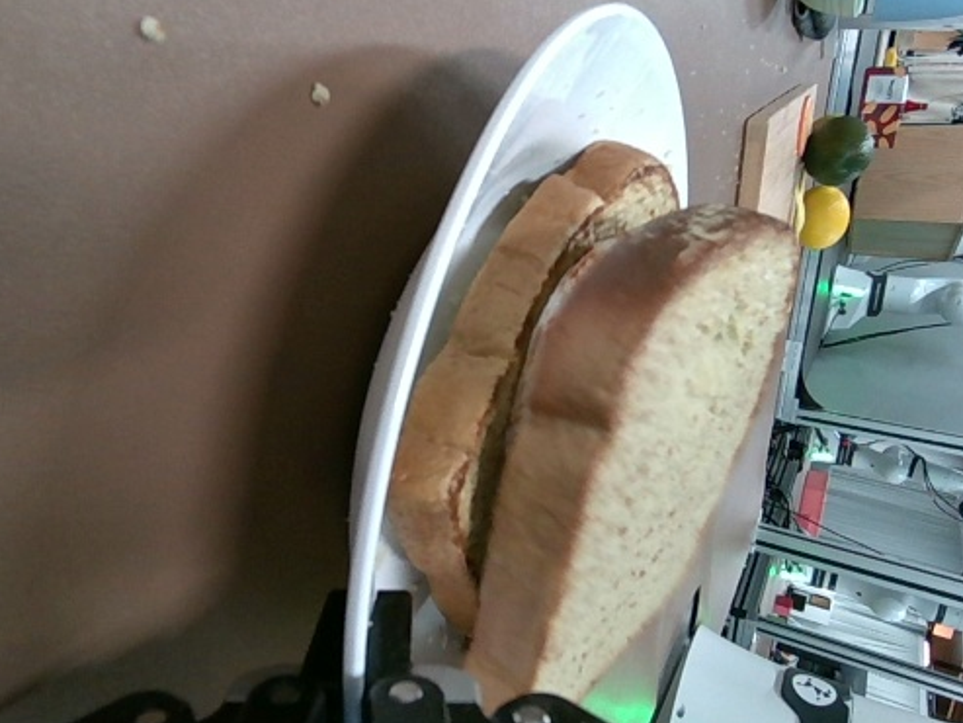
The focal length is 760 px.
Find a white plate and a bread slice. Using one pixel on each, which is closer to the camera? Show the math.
White plate: at (598, 81), depth ≈ 18.5 cm
Bread slice: at (448, 466), depth ≈ 14.4 cm
Comparison: 14.4 < 18.5
Answer: bread slice
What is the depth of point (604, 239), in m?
0.173
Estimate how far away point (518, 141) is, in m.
0.171
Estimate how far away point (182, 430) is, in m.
0.130
